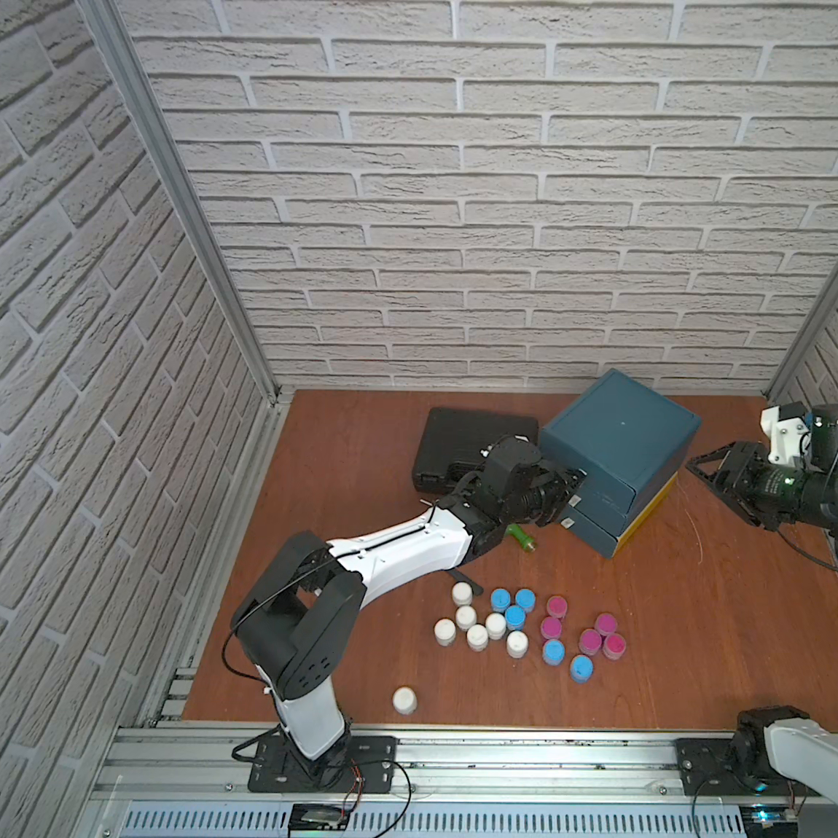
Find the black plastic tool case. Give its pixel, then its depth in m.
(441, 435), 1.088 m
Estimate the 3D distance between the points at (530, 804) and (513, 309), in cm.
86.2
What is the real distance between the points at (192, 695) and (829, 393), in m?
1.275
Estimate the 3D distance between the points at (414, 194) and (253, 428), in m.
0.646
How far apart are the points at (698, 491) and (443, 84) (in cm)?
84.3
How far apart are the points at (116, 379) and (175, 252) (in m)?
0.278
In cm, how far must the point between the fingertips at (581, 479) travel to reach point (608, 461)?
5.2
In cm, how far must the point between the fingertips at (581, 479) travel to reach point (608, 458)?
5.4
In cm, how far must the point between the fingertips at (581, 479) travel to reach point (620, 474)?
6.8
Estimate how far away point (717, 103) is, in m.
0.803
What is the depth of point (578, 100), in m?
0.797
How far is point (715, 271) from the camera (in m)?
1.029
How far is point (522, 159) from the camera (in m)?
0.869
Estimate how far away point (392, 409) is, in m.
1.206
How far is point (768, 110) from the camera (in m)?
0.813
